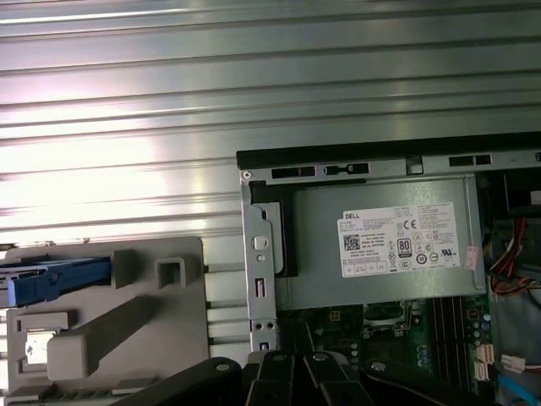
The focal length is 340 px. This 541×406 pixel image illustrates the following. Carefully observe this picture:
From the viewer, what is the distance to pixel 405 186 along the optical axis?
0.217 m

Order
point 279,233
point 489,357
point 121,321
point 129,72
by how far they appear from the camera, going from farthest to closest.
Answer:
point 129,72
point 489,357
point 121,321
point 279,233

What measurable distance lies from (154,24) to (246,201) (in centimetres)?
30.0

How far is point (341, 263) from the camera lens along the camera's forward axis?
0.707ft

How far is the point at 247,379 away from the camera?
105mm

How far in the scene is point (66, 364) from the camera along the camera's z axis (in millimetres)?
223

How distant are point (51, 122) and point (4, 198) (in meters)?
0.101

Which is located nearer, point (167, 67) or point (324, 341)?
point (324, 341)

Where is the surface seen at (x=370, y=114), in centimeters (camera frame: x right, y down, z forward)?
(11.5, -10.6, 38.1)

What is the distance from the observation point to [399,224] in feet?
0.712

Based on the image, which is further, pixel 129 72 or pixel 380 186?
pixel 129 72

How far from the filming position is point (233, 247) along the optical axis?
373 millimetres

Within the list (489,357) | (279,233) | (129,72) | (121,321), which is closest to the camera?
(279,233)

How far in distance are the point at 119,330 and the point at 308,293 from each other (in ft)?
0.598

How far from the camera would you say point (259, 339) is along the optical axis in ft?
0.649

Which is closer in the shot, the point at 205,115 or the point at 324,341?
the point at 324,341

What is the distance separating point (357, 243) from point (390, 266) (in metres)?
0.027

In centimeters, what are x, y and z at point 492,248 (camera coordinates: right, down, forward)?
(22.9, 4.2, 34.2)

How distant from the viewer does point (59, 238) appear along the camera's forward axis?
37.3 centimetres

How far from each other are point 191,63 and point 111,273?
0.806 ft

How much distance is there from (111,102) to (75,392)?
12.49 inches

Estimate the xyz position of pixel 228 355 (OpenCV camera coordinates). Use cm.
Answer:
(-4.6, 16.4, 36.7)

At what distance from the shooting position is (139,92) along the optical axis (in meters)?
0.381
